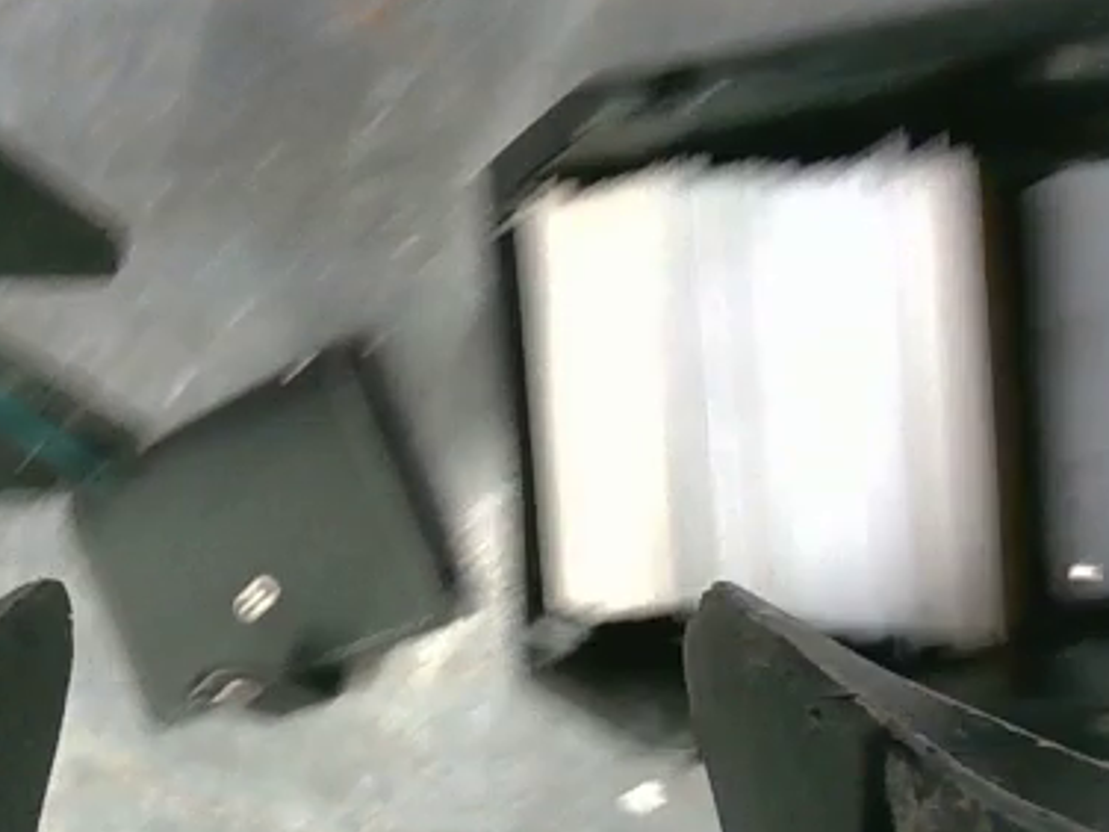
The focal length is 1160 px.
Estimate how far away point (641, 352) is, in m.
0.226
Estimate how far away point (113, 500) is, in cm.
33.9
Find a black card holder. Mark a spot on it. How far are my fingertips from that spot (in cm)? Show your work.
Where the fingertips would meet: at (373, 610), depth ≈ 14.9 cm
Black card holder: at (266, 550), depth ≈ 31.8 cm
Forward = object depth − fingertip depth = 31.8 − 14.9 = 16.9 cm
Right of the fingertips ≈ -3.2 cm
Down from the fingertips ≈ 0.4 cm
Total distance = √(forward² + right² + down²) = √(16.9² + (-3.2)² + 0.4²) = 17.2 cm
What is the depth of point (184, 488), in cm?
33.0
